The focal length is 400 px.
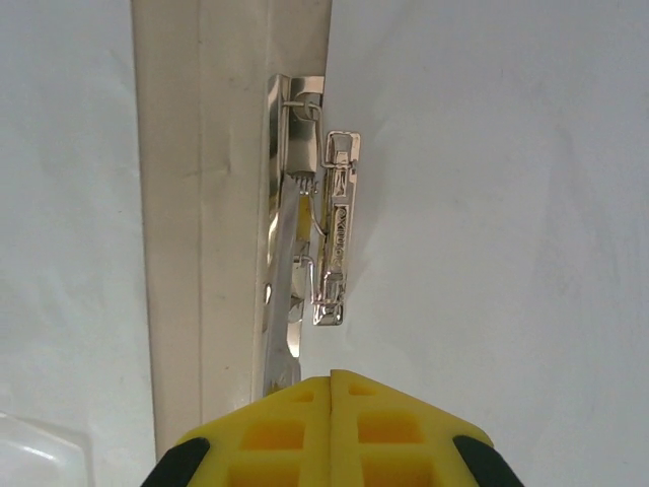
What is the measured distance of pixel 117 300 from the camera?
0.137m

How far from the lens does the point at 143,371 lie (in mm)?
147

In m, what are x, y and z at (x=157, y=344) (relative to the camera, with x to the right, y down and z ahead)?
(-0.062, 0.037, 0.145)

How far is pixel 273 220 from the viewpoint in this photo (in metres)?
0.135

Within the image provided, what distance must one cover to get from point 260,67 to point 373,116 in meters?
0.039

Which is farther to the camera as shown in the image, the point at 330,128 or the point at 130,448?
the point at 130,448

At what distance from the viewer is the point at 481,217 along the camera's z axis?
0.151 meters

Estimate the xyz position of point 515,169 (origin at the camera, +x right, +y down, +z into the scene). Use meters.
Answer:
(0.071, -0.028, 0.147)

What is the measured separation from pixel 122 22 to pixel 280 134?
54mm

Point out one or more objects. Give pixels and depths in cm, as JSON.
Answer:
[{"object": "small metal clip", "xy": [330, 237], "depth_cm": 14.0}]

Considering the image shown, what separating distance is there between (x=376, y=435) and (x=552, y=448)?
0.585ft

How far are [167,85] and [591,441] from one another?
0.252 metres

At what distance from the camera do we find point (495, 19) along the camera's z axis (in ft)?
0.423

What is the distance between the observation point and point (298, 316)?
148 mm

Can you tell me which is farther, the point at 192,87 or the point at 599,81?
the point at 599,81

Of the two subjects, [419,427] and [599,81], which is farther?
[599,81]

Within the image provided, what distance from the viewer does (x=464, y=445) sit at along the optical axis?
60 mm

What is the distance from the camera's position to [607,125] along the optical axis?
5.80 inches
